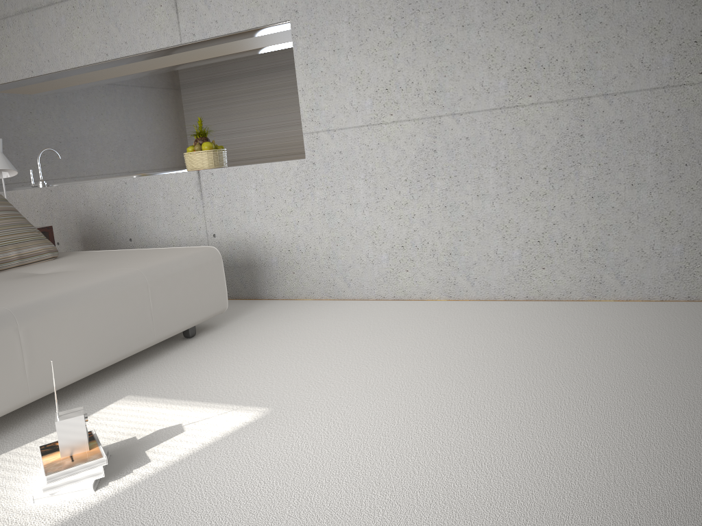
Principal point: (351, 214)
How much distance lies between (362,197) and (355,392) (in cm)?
175

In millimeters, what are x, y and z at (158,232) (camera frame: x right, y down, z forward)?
(-1557, 145, 4889)

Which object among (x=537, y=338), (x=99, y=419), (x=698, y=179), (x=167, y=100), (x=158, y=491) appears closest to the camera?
(x=158, y=491)

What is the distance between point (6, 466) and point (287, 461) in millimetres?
1089

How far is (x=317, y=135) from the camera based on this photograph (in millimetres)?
4185

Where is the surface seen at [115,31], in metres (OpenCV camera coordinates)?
(-1.86, -1.44, 4.79)

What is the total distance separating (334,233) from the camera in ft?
13.9

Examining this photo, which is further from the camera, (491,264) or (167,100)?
(167,100)

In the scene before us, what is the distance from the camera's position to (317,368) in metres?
2.94

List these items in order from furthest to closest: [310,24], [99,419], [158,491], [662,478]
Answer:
[310,24], [99,419], [158,491], [662,478]

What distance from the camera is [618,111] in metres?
3.39

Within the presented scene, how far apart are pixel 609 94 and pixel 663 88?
27cm

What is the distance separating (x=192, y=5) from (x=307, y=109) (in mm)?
1213

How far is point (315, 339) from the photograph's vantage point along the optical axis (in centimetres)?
341

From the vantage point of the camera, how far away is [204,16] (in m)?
4.43

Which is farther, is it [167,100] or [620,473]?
[167,100]

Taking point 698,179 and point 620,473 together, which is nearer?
point 620,473

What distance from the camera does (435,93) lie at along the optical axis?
3802 mm

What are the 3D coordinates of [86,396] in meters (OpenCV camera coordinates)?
(-1.27, 0.87, 2.90)

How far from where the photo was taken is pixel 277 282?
4.48 meters

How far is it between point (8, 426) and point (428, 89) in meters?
2.87

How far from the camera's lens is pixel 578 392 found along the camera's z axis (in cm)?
236

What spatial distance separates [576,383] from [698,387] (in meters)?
0.43
